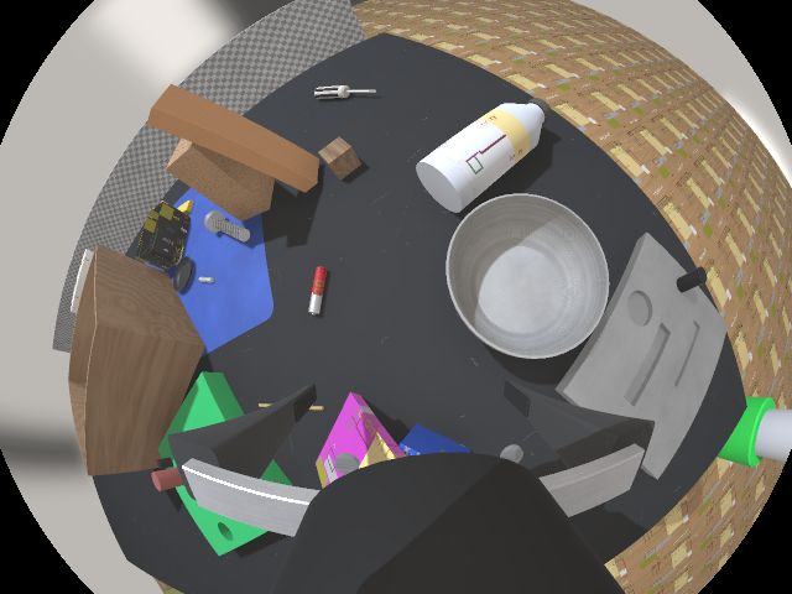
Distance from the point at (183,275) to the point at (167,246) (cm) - 6 cm
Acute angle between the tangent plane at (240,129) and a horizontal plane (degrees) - 68 degrees
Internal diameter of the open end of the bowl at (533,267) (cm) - 11 cm
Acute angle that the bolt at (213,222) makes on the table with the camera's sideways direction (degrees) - 27 degrees
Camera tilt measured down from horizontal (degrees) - 70 degrees
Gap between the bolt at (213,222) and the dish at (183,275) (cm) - 6 cm
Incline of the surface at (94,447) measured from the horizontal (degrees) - 90 degrees
